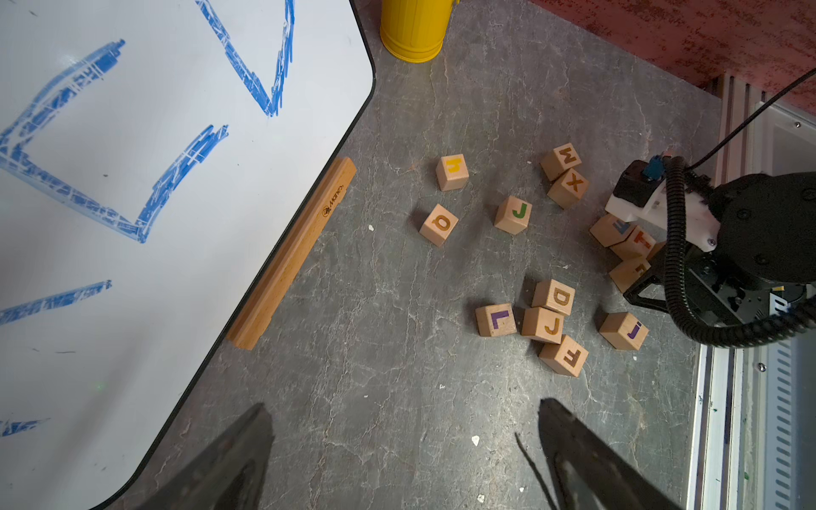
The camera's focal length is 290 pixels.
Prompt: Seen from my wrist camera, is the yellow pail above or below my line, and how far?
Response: Up by 169 mm

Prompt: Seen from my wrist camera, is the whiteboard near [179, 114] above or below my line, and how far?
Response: Up by 80 mm

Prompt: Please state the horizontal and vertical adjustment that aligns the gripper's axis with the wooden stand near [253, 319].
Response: Left by 128 mm; down by 69 mm

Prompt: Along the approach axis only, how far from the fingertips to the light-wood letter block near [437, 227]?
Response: Approx. 234 mm

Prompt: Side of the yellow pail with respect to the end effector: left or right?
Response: Right

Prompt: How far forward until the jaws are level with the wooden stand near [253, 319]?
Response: Approx. 130 mm

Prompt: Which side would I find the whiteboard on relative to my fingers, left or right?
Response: Left

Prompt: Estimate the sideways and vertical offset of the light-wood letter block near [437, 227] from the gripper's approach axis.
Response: Right by 37 mm; down by 32 mm

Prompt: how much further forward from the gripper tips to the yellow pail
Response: Approx. 374 mm

